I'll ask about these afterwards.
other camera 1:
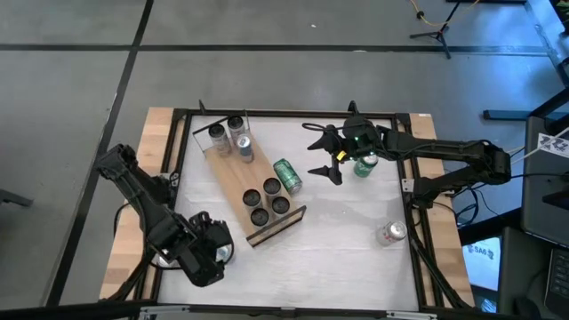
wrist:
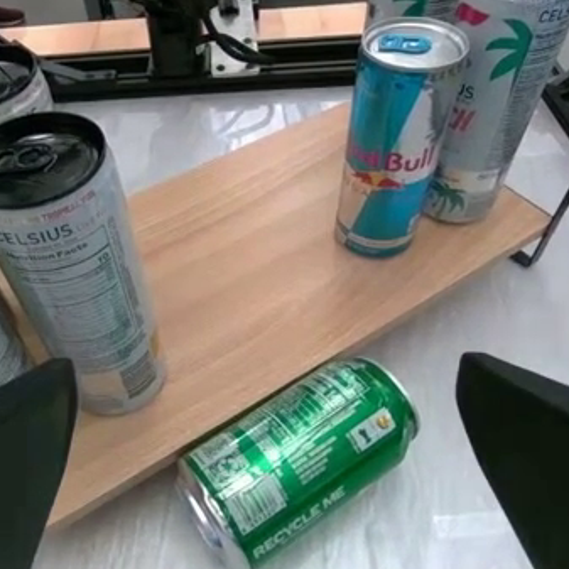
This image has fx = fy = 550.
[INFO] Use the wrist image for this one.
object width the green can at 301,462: 6.2 cm
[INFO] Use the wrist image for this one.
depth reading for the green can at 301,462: 25.8 cm
